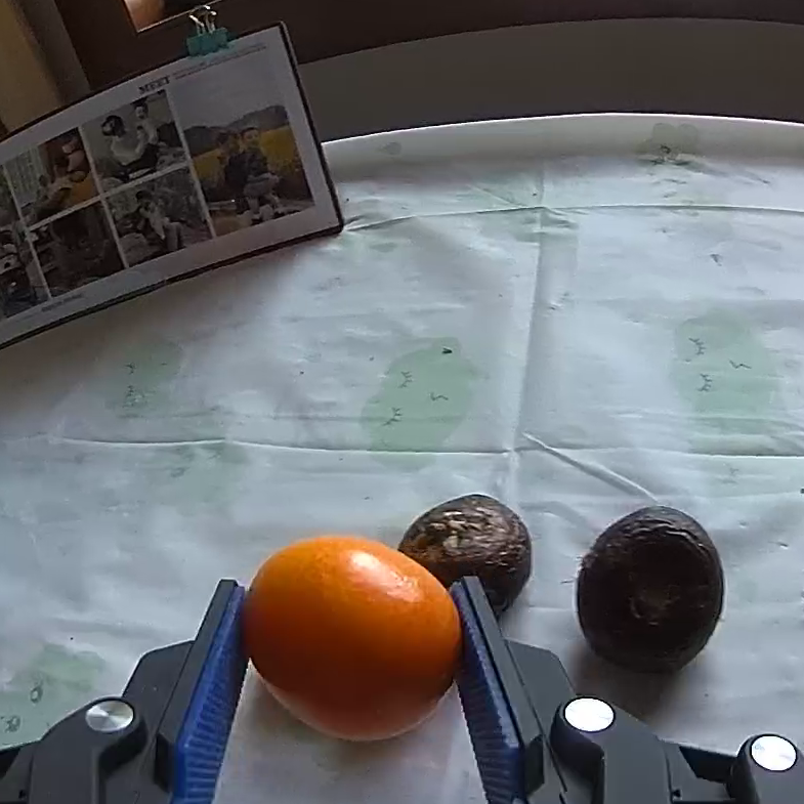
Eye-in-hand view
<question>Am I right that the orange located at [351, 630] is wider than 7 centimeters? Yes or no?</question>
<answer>No.</answer>
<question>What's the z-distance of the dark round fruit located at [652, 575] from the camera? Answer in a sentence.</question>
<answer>Its depth is about 14.1 centimeters.</answer>
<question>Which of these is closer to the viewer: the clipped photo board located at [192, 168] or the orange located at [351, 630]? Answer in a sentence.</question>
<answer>The orange sits closer.</answer>
